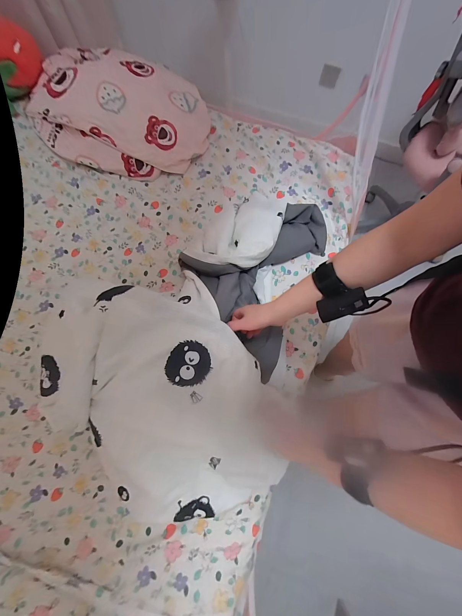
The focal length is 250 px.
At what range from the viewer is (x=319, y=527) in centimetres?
117.8

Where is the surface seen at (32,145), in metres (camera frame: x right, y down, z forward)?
(-0.696, -0.570, 0.881)

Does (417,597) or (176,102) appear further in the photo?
(417,597)

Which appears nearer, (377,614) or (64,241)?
(64,241)

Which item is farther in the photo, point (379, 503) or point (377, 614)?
point (377, 614)

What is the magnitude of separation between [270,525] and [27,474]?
1.048m

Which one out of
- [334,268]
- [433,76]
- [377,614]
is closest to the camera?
[334,268]

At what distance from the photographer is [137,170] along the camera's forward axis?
839 mm

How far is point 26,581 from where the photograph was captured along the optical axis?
21.04 inches

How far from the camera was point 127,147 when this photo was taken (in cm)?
80.7

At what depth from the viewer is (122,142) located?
80.1 centimetres

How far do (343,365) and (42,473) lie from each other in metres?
0.899

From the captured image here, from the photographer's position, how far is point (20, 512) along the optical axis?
59.9 cm

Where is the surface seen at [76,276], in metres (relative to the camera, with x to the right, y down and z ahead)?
(-0.479, -0.099, 0.778)

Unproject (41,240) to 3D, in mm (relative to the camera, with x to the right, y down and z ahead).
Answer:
(-604, -214, 800)

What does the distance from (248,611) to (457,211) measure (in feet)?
3.195

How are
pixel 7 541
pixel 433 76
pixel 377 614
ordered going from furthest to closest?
pixel 377 614, pixel 433 76, pixel 7 541

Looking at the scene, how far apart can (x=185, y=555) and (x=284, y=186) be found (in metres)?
1.053

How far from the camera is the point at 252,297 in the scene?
0.695 meters

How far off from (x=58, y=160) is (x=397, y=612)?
2145 millimetres

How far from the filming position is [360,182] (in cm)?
81.2

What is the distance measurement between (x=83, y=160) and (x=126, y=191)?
167 mm

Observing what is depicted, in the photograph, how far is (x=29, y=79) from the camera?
882mm
